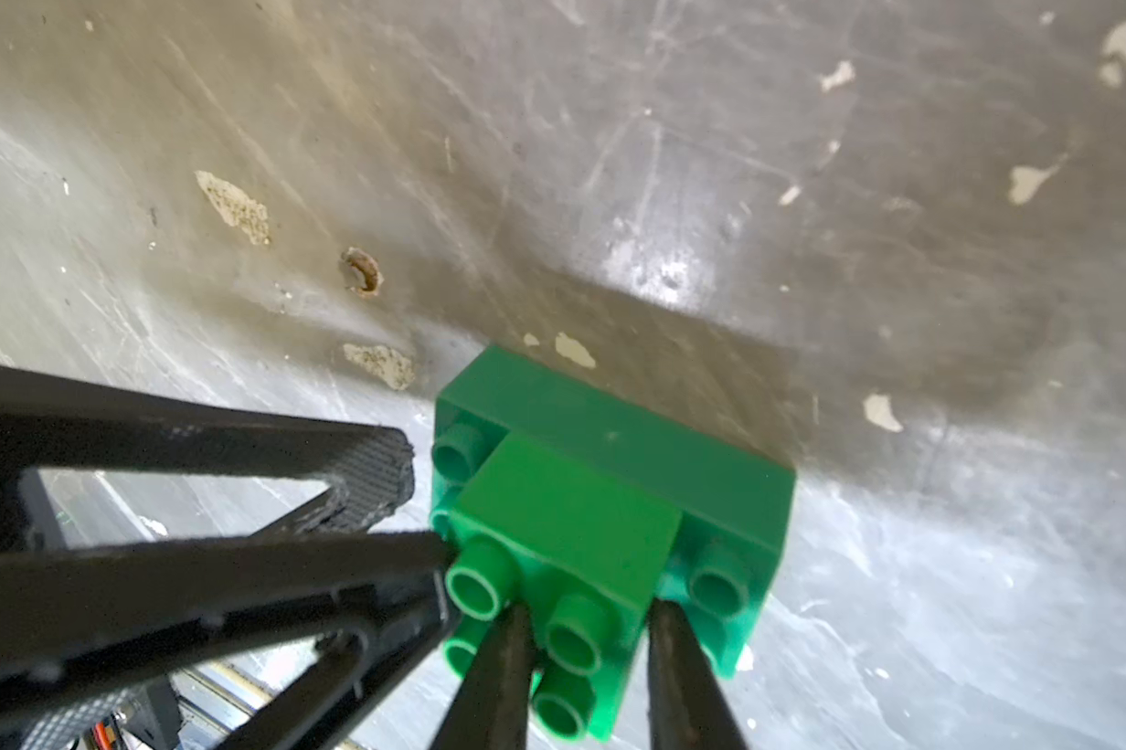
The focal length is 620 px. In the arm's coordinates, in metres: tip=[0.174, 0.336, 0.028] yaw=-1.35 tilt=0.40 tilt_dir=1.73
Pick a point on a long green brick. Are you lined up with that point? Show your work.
Long green brick: pixel (619, 436)
Where the gripper would land: (580, 636)
Gap right in the image ~ 0.000 m
Gap up in the image ~ 0.023 m
Image right, in the arm's axes = (cos(yaw), sin(yaw)) = (cos(-1.35), sin(-1.35)) = (0.219, -0.976)
Image up, in the arm's axes = (-sin(yaw), cos(yaw)) = (0.976, 0.219)
Move = gap right * image right + gap up * image up = 0.000 * (0.219, -0.976) + 0.023 * (0.976, 0.219) = (0.022, 0.005) m
Target = tip + move = (0.174, 0.336) + (0.022, 0.005) = (0.196, 0.341) m
Distance to move = sqrt(0.022**2 + 0.005**2) = 0.023 m
Lined up (within 0.02 m)? 0.023 >= 0.02, so no
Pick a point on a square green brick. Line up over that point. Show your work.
Square green brick: pixel (571, 519)
Where the gripper would land: (580, 636)
Gap right in the image ~ -0.002 m
Gap up in the image ~ 0.019 m
Image right, in the arm's axes = (cos(yaw), sin(yaw)) = (cos(-1.35), sin(-1.35)) = (0.219, -0.976)
Image up, in the arm's axes = (-sin(yaw), cos(yaw)) = (0.976, 0.219)
Move = gap right * image right + gap up * image up = -0.002 * (0.219, -0.976) + 0.019 * (0.976, 0.219) = (0.018, 0.006) m
Target = tip + move = (0.174, 0.336) + (0.018, 0.006) = (0.192, 0.342) m
Distance to move = sqrt(0.018**2 + 0.006**2) = 0.019 m
Lined up before the move (within 0.02 m)? 0.019 < 0.02, so yes
